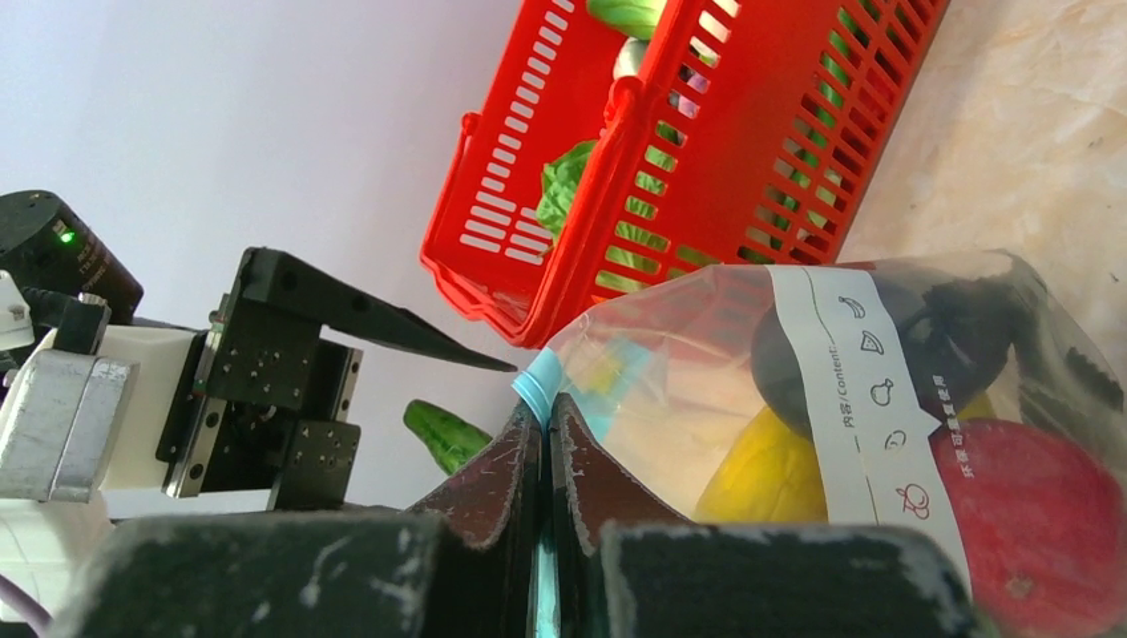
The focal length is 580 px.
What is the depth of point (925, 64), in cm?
43.3
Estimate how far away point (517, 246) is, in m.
0.609
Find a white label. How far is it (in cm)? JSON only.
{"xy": [871, 424], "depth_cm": 17.1}
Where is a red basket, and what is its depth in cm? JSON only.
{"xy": [784, 136], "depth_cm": 37.7}
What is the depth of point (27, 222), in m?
0.216
